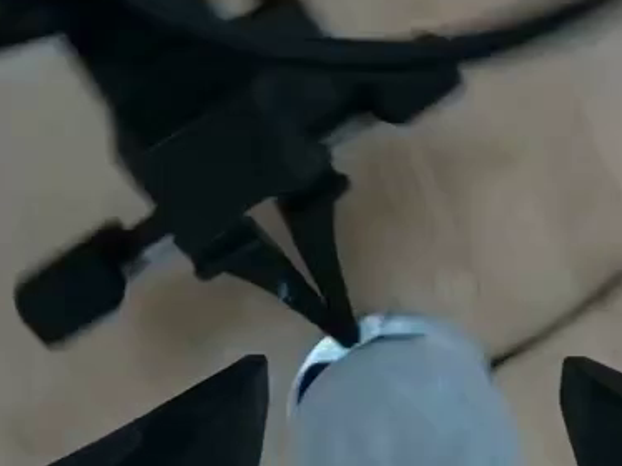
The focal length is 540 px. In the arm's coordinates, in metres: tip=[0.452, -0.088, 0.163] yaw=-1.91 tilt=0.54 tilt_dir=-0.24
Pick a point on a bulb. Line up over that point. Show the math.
Bulb: pixel (404, 446)
Where the gripper would land: (412, 371)
Error right in the picture ≈ -0.002 m
Error up in the picture ≈ -0.018 m
Picture right, in the arm's axes = (cos(yaw), sin(yaw)) = (cos(-1.91), sin(-1.91)) = (-0.333, -0.943)
Picture up, in the arm's axes = (-sin(yaw), cos(yaw)) = (0.943, -0.333)
Move = error right × picture right + error up × picture up = -0.002 × (-0.333, -0.943) + (-0.018) × (0.943, -0.333) = (-0.016, 0.008) m
New position = tip + move = (0.452, -0.088) + (-0.016, 0.008) = (0.436, -0.080) m
Length of the move = √((-0.016)² + 0.008²) = 0.018 m
Lined up to begin with (within 0.02 m)? 0.018 < 0.02, so yes
